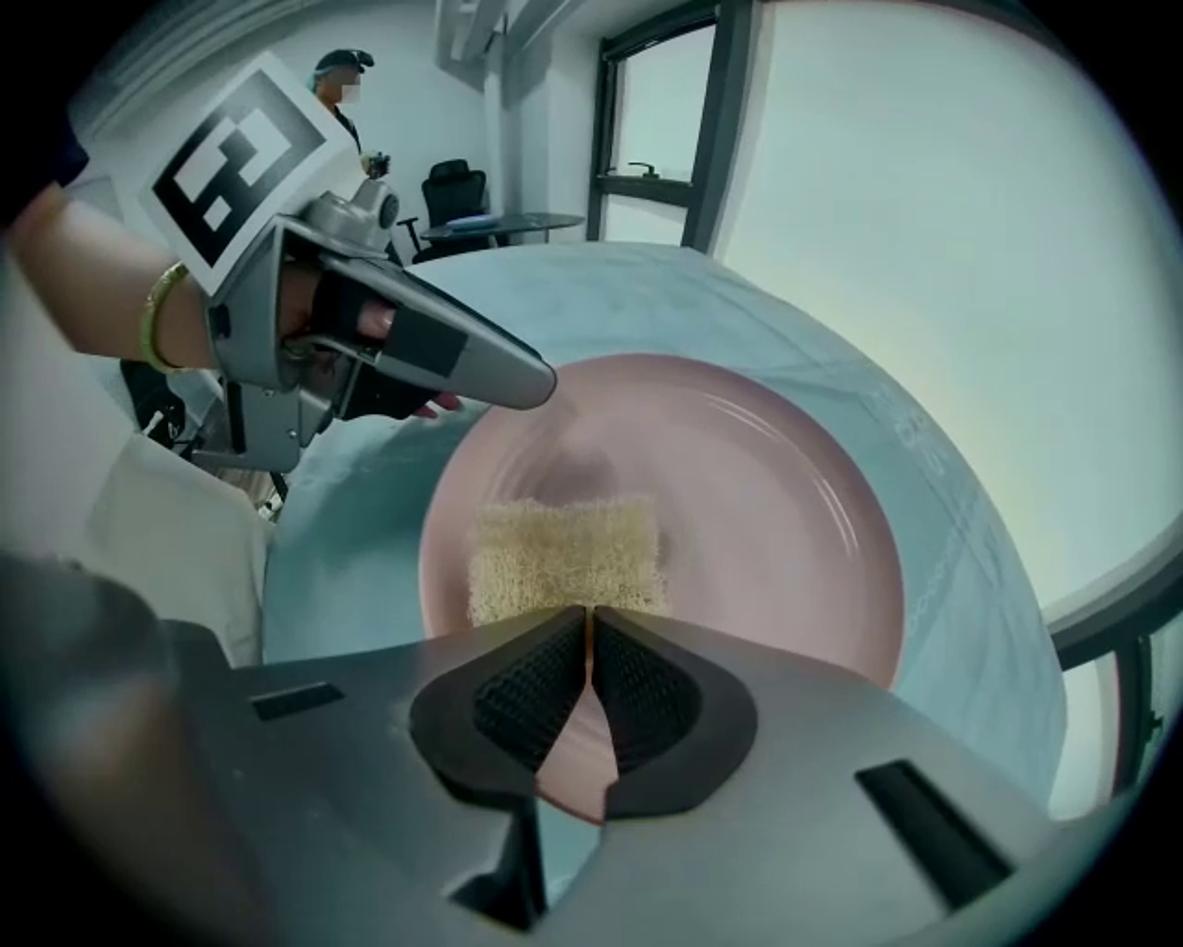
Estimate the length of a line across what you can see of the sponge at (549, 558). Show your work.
Real span ≈ 9.1 cm
Endpoints: (469, 564), (659, 552)
Apparent span = sqrt((659 - 469)^2 + (564 - 552)^2) = 190 px
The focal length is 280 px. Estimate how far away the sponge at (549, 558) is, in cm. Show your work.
Distance = focal length * real span / apparent span = 280 * 9.1 / 190 = 13.4 cm
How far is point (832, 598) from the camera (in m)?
0.121
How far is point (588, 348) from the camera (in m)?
0.251
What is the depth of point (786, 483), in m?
0.168
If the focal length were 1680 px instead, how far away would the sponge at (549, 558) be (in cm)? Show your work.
Distance = focal length * real span / apparent span = 1680 * 9.1 / 190 = 80.5 cm
